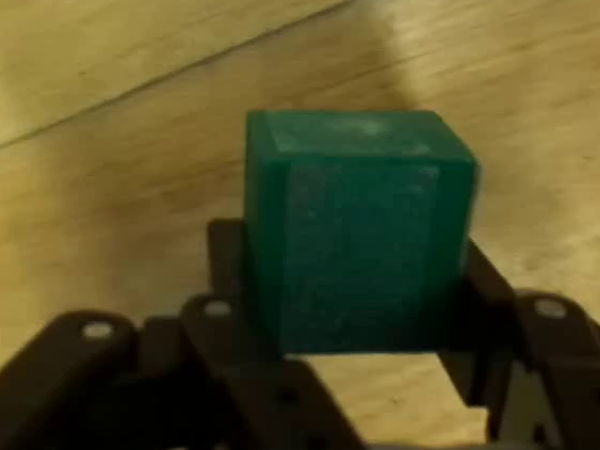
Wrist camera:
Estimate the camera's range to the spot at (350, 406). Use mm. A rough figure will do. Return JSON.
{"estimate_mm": 236}

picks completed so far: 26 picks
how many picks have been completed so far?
26 picks

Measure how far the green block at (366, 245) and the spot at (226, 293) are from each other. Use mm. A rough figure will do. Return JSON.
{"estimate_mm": 28}

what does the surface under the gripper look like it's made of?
it looks like it's made of light-coloured wood.

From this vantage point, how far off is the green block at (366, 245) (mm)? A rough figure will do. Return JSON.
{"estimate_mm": 142}

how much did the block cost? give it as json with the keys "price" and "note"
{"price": null, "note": "can't tell the price from a photo"}

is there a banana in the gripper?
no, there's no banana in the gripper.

